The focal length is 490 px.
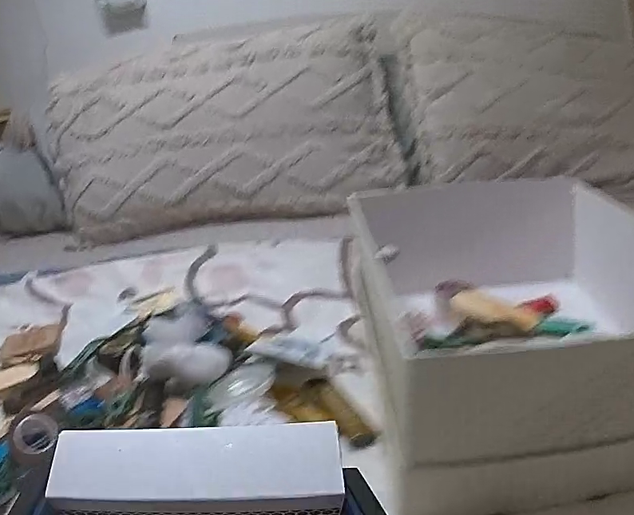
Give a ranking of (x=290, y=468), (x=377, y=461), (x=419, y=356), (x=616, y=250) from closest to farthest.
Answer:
(x=290, y=468) < (x=419, y=356) < (x=377, y=461) < (x=616, y=250)

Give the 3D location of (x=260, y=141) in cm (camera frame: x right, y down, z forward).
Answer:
(-9.5, -21.2, 88.1)

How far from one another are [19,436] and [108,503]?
26.1cm

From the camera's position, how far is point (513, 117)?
2.865ft

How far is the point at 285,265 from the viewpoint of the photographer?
1.888 feet

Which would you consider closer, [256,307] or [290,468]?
[290,468]

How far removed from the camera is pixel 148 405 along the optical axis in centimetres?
34.5

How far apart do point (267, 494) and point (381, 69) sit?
0.94 m

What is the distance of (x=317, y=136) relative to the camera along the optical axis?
35.00 inches

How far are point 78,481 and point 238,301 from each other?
1.488ft

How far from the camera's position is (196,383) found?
35.1cm

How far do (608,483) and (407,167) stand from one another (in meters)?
0.78

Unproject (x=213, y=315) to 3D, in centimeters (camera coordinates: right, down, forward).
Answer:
(-9.2, 5.2, 43.2)

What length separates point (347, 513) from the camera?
92 mm

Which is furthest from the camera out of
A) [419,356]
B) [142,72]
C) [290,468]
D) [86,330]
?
[142,72]

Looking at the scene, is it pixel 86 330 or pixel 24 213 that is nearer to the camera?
pixel 86 330

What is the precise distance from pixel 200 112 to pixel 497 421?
78.9cm

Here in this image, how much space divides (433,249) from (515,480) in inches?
12.02

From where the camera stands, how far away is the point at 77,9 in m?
1.19

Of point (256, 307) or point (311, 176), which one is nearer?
point (256, 307)

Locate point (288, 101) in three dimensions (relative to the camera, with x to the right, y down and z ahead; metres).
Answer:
(-0.041, -0.288, 0.881)

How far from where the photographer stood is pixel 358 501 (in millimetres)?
92

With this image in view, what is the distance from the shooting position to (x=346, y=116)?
35.23 inches
